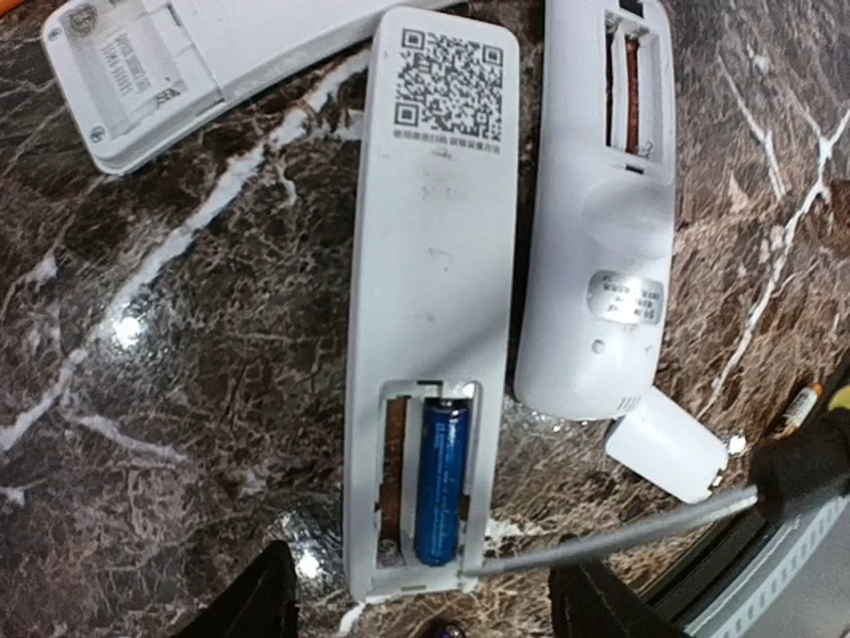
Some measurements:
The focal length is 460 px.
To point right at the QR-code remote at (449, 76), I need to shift 0.01 metres to the right and 0.10 metres up.
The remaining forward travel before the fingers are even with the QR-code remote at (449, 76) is 0.05 metres.
